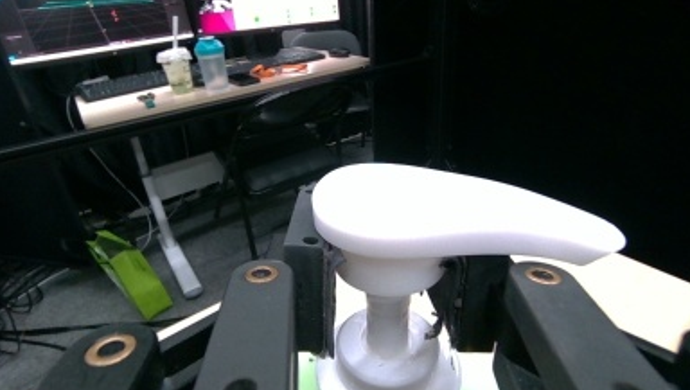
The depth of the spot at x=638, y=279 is 21.0 inches.
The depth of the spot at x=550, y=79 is 47.9 inches.
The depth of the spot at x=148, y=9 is 51.6 inches.
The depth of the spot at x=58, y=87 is 53.3 inches.
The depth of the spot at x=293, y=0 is 61.6 inches.
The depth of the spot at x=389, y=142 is 59.9 inches.
